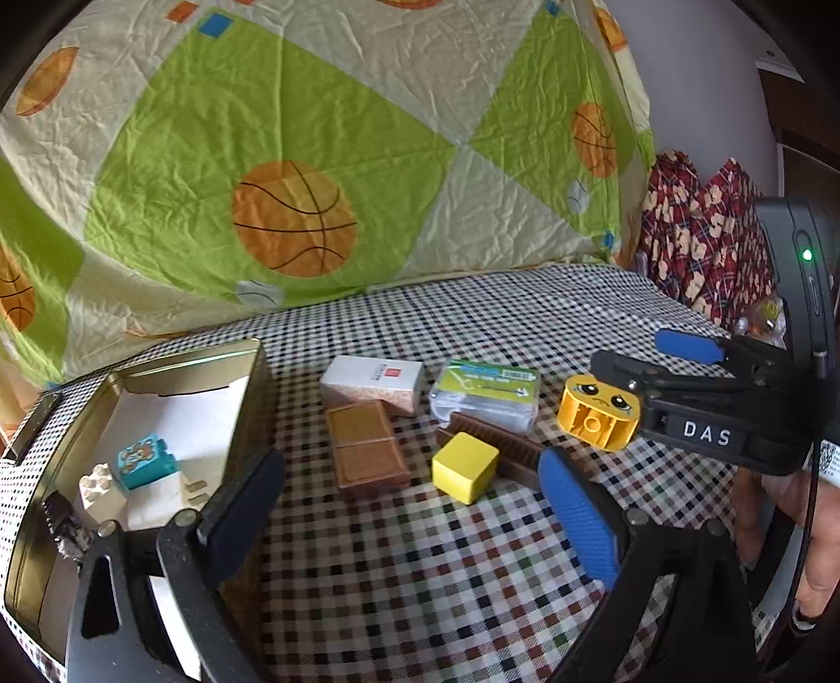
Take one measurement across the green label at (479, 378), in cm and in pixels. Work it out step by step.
True size ≈ 7.2 cm
Edge pixels: (443, 372), (538, 388)
Apparent size = √((538 − 443)² + (388 − 372)²) = 96 px
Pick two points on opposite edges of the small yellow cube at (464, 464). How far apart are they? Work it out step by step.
True size ≈ 3.7 cm
Edge pixels: (447, 493), (479, 439)
Apparent size = √((479 − 447)² + (493 − 439)²) = 63 px
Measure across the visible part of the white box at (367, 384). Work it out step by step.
True size ≈ 7.7 cm
Edge pixels: (320, 380), (419, 389)
Apparent size = √((419 − 320)² + (389 − 380)²) = 99 px
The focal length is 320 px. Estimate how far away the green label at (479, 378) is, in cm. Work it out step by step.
Distance from the camera = focal length × true size / apparent size = 320 × 7.2 / 96 = 24.0 cm
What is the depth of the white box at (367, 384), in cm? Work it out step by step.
Distance from the camera = focal length × true size / apparent size = 320 × 7.7 / 99 = 24.9 cm
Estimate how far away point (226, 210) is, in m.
0.31
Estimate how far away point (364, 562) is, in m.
0.14
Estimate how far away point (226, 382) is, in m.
0.27
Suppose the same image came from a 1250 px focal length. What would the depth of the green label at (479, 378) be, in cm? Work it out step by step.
Distance from the camera = focal length × true size / apparent size = 1250 × 7.2 / 96 = 93.8 cm
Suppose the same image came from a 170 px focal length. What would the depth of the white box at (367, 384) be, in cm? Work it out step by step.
Distance from the camera = focal length × true size / apparent size = 170 × 7.7 / 99 = 13.2 cm
